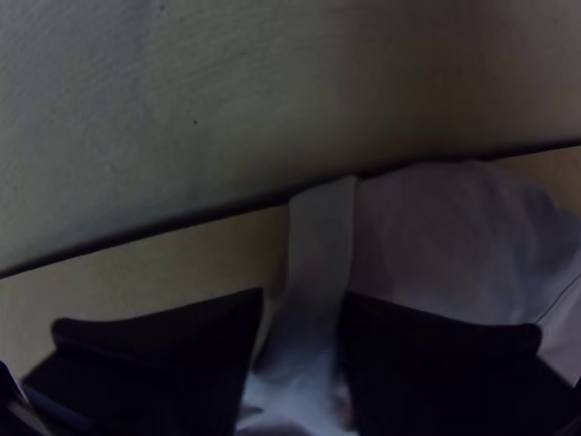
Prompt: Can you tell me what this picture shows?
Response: A dim close-up shows two dark gripper fingers at a piece of greyish fabric lying on a tan surface, with a plain grey-green area beyond its edge.

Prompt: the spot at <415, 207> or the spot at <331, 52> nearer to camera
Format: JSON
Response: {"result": "spot at <331, 52>"}

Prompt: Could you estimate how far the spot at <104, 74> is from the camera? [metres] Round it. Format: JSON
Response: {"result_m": 0.08}

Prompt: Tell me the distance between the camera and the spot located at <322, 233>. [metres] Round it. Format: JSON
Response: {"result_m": 0.11}

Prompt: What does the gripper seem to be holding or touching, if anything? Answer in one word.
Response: Fabric

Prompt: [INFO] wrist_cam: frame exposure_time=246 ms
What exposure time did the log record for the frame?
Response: The log recorded an exposure time of 246 ms.

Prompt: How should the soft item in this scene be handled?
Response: Pinch it gently and lift it slowly so it doesn't snag or bunch up.

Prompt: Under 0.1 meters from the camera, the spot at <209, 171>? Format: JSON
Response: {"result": false}

